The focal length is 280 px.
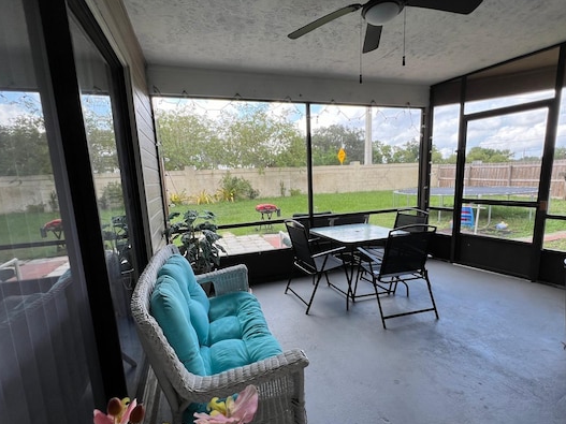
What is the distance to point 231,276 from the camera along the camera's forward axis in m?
2.43

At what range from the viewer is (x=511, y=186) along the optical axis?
11.7ft

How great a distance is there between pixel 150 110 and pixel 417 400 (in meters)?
3.58

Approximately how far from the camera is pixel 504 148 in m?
3.62

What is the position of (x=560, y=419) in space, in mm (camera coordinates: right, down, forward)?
(1550, 1162, 1535)

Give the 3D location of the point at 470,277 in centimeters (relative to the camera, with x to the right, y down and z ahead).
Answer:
(243, 86, 362)

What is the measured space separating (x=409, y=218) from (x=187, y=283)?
261cm

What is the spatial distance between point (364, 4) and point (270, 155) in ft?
7.17

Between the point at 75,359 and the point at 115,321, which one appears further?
the point at 115,321

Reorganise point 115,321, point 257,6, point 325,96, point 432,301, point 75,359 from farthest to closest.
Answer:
point 325,96 > point 432,301 > point 257,6 > point 115,321 > point 75,359

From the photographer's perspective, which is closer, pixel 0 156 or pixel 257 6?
pixel 0 156

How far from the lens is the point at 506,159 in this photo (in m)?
3.60

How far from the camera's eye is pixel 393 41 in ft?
9.28

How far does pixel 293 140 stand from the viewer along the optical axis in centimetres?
386

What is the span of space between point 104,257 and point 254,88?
293 centimetres

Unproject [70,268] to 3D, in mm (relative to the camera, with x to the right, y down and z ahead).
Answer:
(-849, 230, 1118)

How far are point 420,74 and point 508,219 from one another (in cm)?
222

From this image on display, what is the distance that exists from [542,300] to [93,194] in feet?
13.3

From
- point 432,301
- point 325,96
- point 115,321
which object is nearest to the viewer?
point 115,321

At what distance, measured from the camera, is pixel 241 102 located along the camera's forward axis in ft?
11.7

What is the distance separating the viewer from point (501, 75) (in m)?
3.57

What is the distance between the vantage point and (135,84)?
2510 millimetres

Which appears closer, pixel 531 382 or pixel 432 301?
pixel 531 382
